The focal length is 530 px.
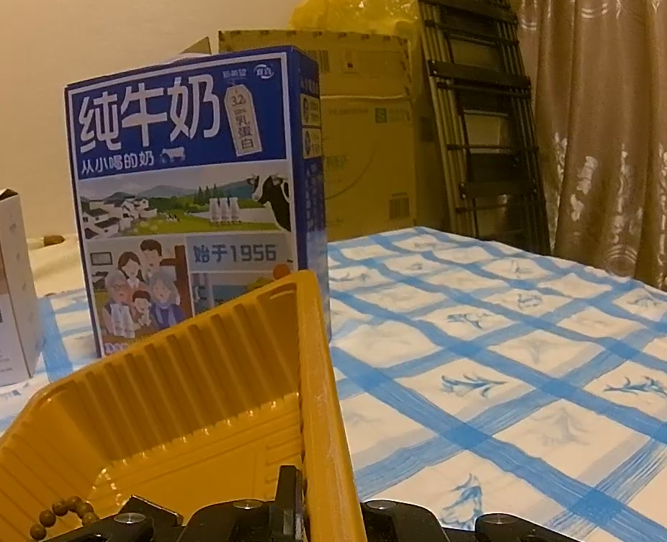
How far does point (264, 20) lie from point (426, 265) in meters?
0.96

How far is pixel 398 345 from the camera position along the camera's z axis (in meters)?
0.52

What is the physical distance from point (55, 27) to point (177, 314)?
105.5 centimetres

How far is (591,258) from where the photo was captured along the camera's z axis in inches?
65.96

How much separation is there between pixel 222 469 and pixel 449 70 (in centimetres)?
150.5

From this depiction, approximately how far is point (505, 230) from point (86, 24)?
141.2 centimetres

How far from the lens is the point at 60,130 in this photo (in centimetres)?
116.5

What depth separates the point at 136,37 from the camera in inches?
48.03

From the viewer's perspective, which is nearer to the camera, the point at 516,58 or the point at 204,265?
the point at 204,265

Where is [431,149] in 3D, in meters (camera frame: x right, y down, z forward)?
(0.287, -0.362, 1.543)

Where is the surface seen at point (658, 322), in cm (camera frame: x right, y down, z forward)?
(37.9, 4.7, 54.4)

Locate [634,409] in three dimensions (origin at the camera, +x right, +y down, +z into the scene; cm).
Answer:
(23.8, 10.0, 36.6)

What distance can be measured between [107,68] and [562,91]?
4.565ft

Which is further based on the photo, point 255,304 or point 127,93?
point 127,93

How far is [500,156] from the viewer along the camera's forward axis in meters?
1.70

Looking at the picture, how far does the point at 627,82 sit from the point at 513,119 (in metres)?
0.44

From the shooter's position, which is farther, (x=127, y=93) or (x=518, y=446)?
(x=127, y=93)

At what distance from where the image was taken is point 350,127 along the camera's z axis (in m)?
0.96

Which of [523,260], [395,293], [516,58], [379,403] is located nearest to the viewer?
[379,403]

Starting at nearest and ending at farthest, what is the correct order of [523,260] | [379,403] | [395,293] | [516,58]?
[379,403]
[395,293]
[523,260]
[516,58]

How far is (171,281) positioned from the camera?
469mm

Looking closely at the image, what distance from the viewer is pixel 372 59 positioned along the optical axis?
0.97m

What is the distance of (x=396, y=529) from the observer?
0.266 ft
